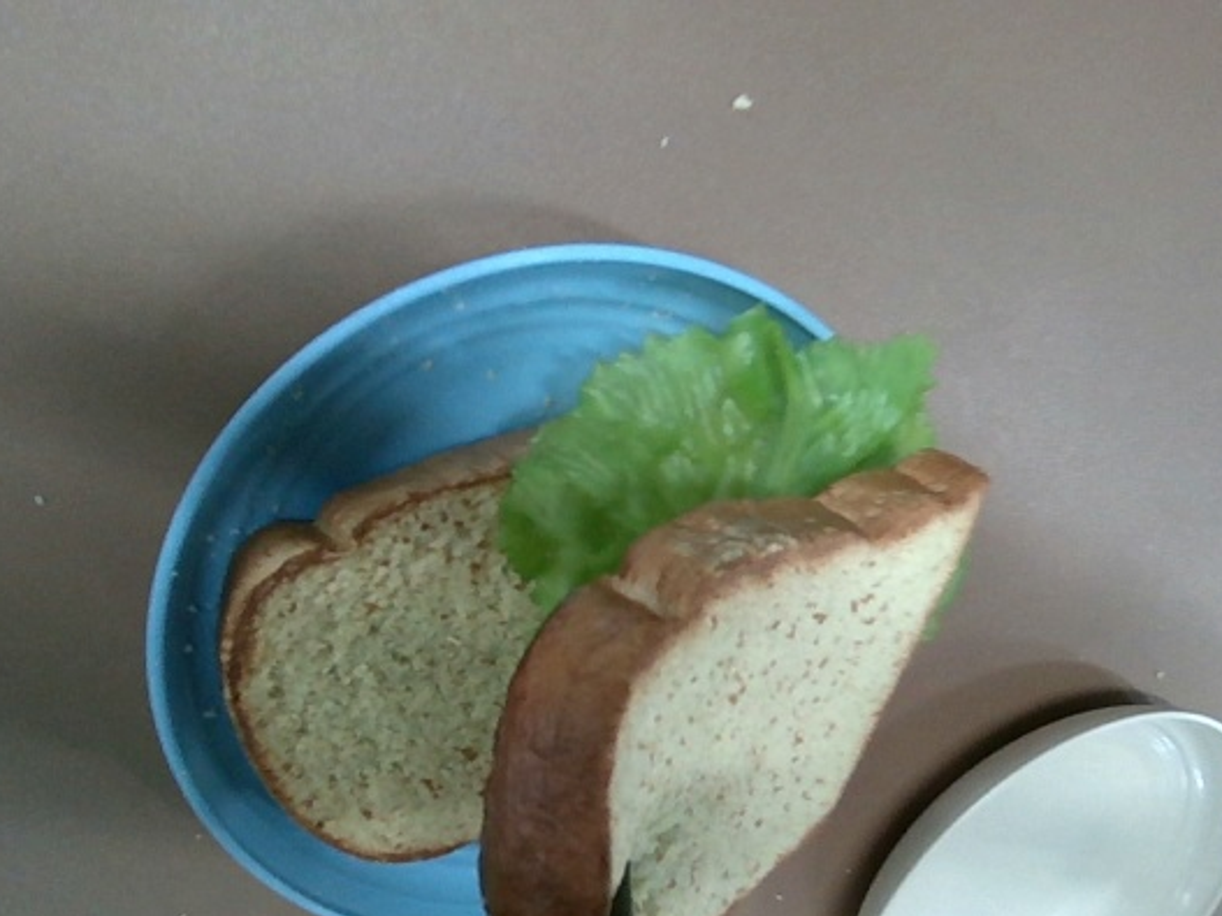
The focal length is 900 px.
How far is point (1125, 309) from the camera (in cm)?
27.9
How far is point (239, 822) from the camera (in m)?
0.225
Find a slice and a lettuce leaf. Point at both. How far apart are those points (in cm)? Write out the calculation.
Slice: at (694, 706), depth ≈ 13.9 cm
Lettuce leaf: at (694, 418), depth ≈ 17.2 cm
Gap in the image plane ≈ 5.0 cm
Depth gap = 17.2 - 13.9 = 3.3 cm
Distance = √(gap in the image plane² + depth gap²) = √(5.0² + 3.3²) = 6.0 cm
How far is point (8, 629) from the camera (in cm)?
20.6
